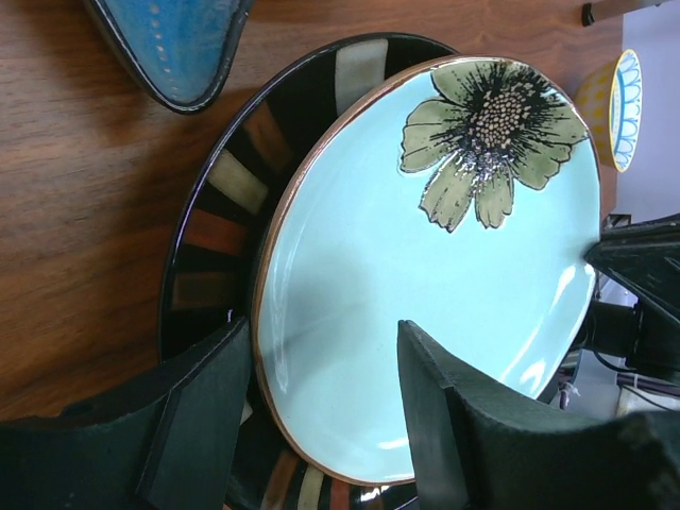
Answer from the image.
- Which sideways error, right or left from the camera's view, does the flower at (455, 191) have when the gripper is the reference?
[1] left
[2] right
- 2
- Imagine arms parked at each side of the frame. Which arm, left or right, would need to stretch more to reach the black-rimmed plate at (228, 202)?
[1] left
[2] right
- 2
- Of the gripper's left or right sides in the wrist camera view, which one lacks the flower at (455, 191)?
[1] left
[2] right
- 1
